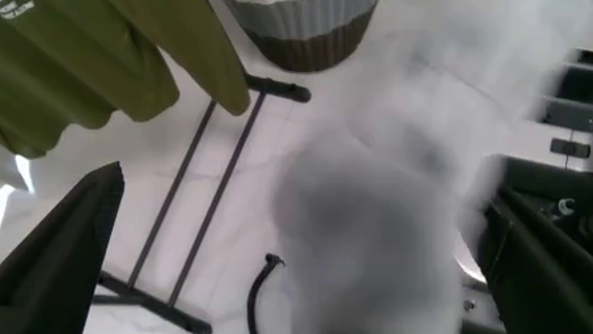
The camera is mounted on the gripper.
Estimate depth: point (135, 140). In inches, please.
52.6 in

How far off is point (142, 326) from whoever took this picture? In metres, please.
1.127 m

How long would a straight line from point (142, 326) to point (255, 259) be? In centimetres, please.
37.5 cm

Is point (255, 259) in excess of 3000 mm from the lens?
No

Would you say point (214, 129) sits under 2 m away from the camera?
Yes

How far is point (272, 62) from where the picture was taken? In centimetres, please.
131.1 cm

